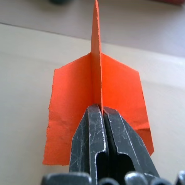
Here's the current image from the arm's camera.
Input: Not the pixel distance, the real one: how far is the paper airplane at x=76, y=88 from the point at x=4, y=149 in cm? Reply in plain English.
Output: Straight-line distance, the paper airplane at x=76, y=88 to the point at x=4, y=149: 8.7 cm.
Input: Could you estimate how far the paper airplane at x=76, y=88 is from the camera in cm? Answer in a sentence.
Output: The camera sees the paper airplane at x=76, y=88 at a depth of 13.2 cm.
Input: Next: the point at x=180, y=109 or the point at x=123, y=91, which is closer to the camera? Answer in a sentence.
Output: Comparing the point at x=180, y=109 with the point at x=123, y=91, the nearer to the camera is the point at x=123, y=91.
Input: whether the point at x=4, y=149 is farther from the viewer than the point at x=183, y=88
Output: no
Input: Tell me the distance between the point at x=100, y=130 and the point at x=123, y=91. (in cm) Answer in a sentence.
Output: The straight-line distance between the point at x=100, y=130 and the point at x=123, y=91 is 7.4 cm.
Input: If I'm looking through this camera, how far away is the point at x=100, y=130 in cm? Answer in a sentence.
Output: Seen from the camera, the point at x=100, y=130 lies at a depth of 6.8 cm.
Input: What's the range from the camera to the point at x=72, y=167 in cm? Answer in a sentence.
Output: Seen from the camera, the point at x=72, y=167 lies at a depth of 5.7 cm.
